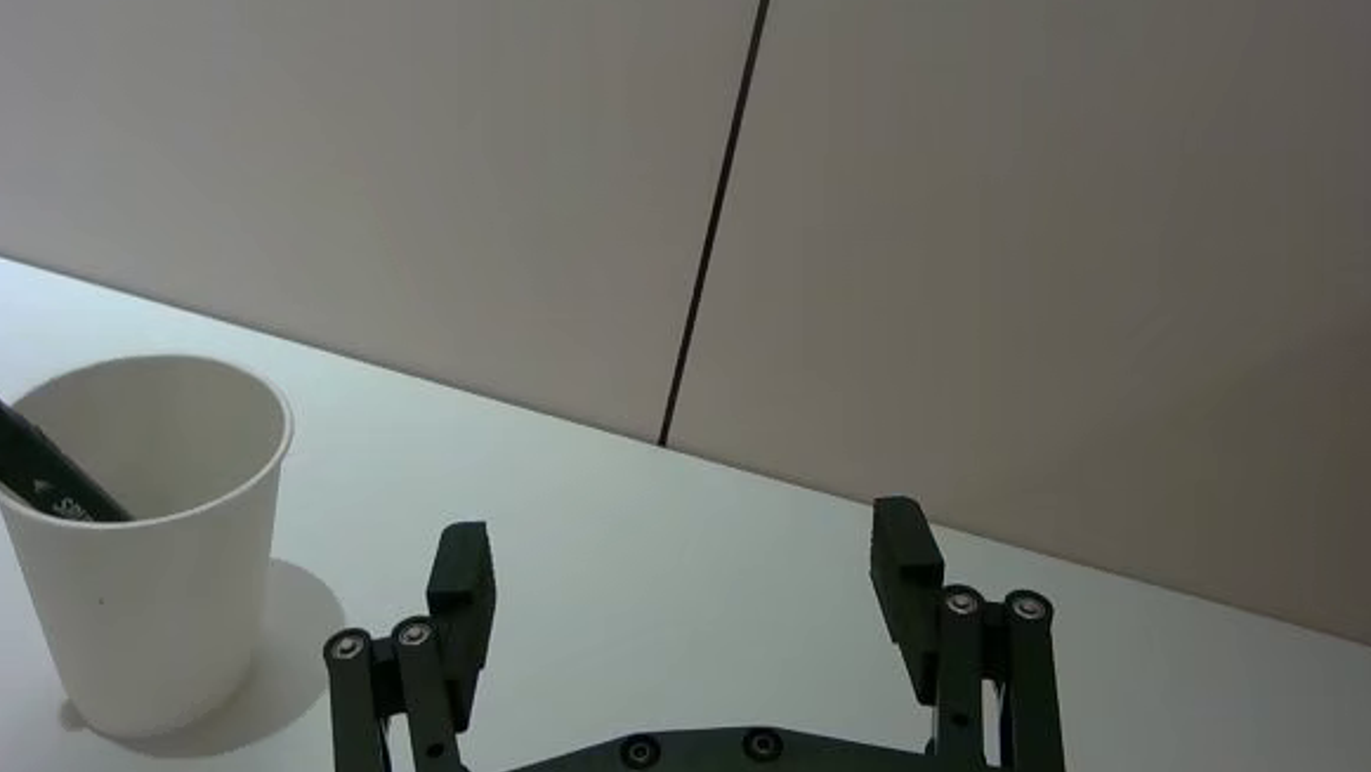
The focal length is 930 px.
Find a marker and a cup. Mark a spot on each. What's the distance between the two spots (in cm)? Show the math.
Marker: at (17, 454), depth ≈ 26.6 cm
Cup: at (149, 605), depth ≈ 28.1 cm
Offset in the image plane ≈ 5.8 cm
Depth offset = 28.1 − 26.6 = 1.5 cm
Total distance = √(offset in the image plane² + depth offset²) = √(5.8² + 1.5²) = 6.0 cm
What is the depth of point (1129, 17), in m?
0.378
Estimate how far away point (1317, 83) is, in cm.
37.2
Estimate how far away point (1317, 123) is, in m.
0.379
